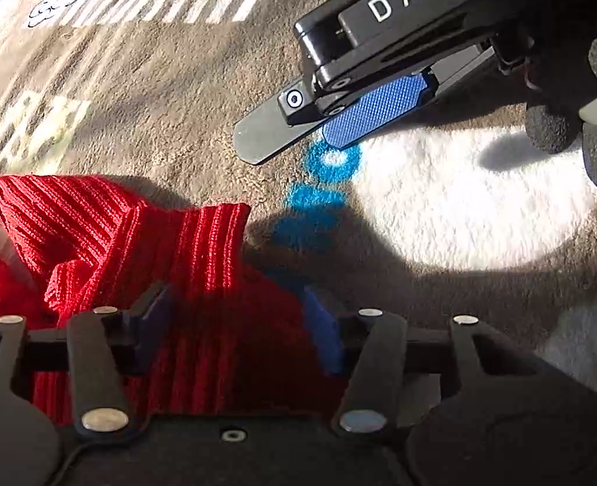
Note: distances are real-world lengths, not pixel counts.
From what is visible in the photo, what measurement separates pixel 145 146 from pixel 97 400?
206 mm

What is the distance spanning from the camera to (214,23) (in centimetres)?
26.5

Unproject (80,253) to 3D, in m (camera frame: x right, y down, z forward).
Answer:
(-0.117, 0.008, 0.216)

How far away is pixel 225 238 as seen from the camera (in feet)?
0.550

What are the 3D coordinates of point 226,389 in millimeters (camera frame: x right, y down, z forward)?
(-23, 50, 142)

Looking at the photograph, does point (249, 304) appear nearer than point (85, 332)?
No

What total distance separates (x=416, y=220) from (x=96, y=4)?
13.72 inches

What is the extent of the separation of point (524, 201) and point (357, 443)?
0.492 feet

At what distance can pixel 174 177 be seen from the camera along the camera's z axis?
0.228m

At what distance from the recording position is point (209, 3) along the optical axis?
0.274 meters

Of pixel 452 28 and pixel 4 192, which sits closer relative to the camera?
pixel 452 28

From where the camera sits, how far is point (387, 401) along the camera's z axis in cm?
7.1

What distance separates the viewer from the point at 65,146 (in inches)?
10.56

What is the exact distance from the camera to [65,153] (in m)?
0.266

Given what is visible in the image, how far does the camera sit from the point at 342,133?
0.201 metres

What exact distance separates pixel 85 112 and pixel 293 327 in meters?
0.223

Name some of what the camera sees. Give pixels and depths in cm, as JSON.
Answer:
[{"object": "red ribbed knit garment", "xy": [139, 259], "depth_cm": 16.3}, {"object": "beige Mickey Mouse blanket", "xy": [139, 78], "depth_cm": 26.9}]

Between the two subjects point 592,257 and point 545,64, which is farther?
point 592,257
